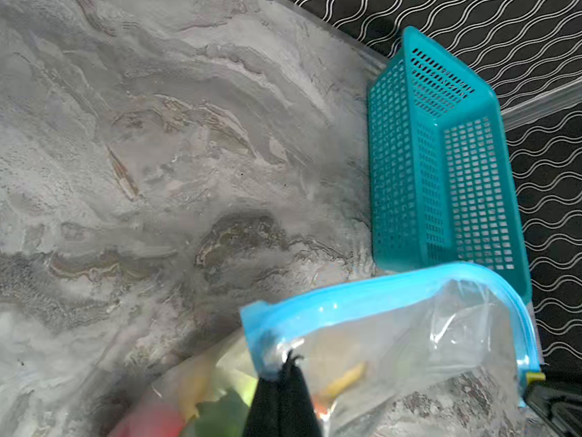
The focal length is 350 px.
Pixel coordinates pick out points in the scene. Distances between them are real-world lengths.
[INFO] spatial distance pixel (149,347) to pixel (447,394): 44.0 centimeters.
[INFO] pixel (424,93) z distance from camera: 59.7 centimeters.
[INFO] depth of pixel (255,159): 41.4 centimeters.
